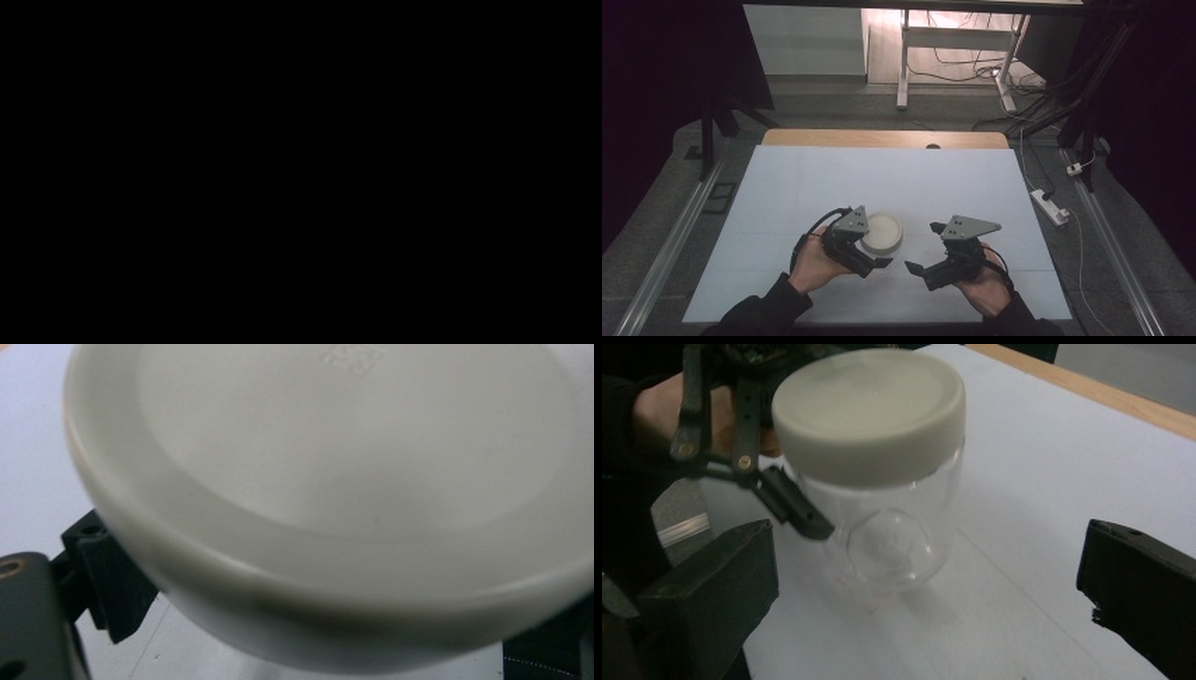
(1) does the camera sit more than 19 centimetres from the spot at (749, 459)
Answer yes or no.
Solution: no
(2) Along the viewing direction, how far away is the spot at (968, 428)? No need to be exact. Write numbers in words.
Solution: forty centimetres
(3) How far away from the viewer does the spot at (1100, 404) sit? No need to be exact. Write numbers in words.
Solution: forty-two centimetres
(4) In three-dimensional space, how far apart are the spot at (922, 654) and the spot at (1100, 404)? No need to be exact. Write numbers in words.
Solution: forty-two centimetres
